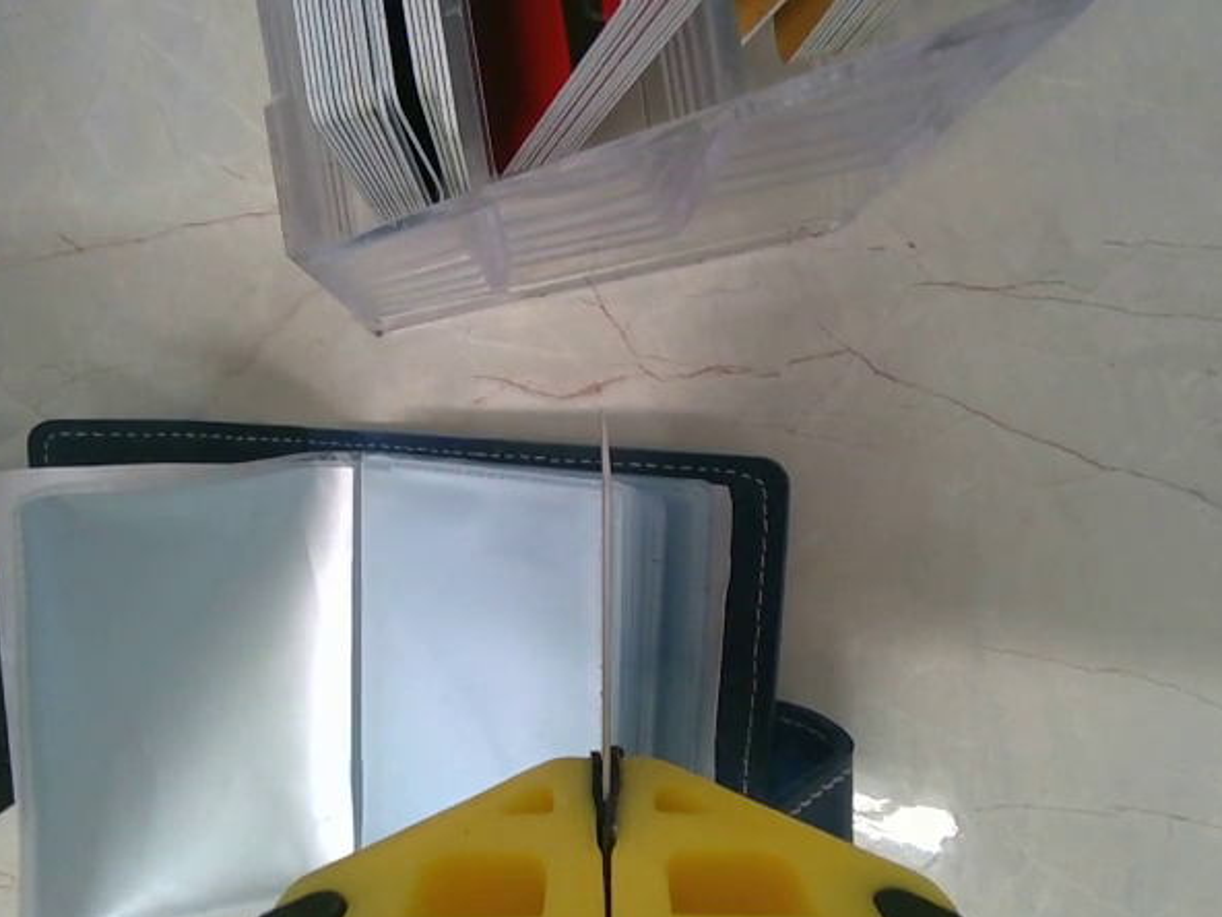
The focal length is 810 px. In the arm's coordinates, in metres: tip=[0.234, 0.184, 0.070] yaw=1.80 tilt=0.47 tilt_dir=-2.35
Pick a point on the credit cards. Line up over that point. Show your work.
Credit cards: pixel (527, 73)
Where the gripper would land: (665, 707)
Offset right in the image ≈ -0.014 m
Offset up in the image ≈ 0.091 m
Image right, in the arm's axes = (cos(yaw), sin(yaw)) = (cos(1.80), sin(1.80)) = (-0.227, 0.974)
Image up, in the arm's axes = (-sin(yaw), cos(yaw)) = (-0.974, -0.227)
Move = offset right × image right + offset up × image up = -0.014 × (-0.227, 0.974) + 0.091 × (-0.974, -0.227) = (-0.085, -0.034) m
New position = tip + move = (0.234, 0.184) + (-0.085, -0.034) = (0.149, 0.150) m
Length of the move = √((-0.085)² + (-0.034)²) = 0.092 m
Lined up already (within 0.02 m)? 0.092 ≥ 0.02, so no
